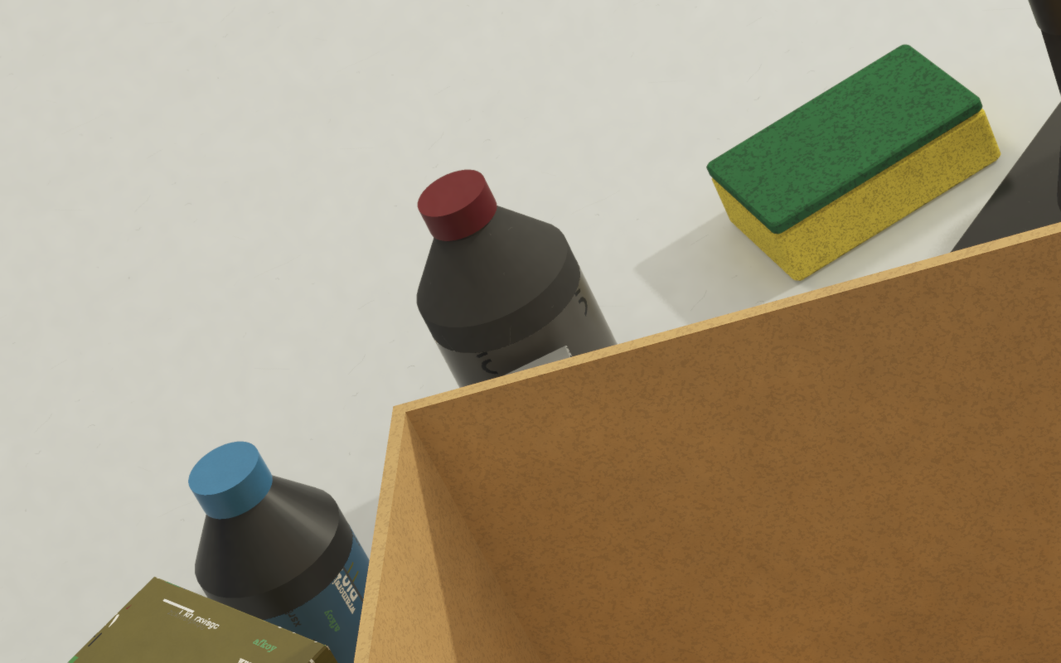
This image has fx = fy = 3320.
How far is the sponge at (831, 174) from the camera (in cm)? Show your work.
Actual size ≈ 11.9 cm
Edges: (740, 230), (969, 90)
Size in pixels = √((969 − 740)² + (230 − 90)²) = 268 px
Depth = focal length × actual size / size in pixels = 3320 × 11.9 / 268 = 147.4 cm
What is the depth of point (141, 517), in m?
1.520
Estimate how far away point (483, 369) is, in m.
1.370
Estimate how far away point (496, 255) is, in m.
1.353
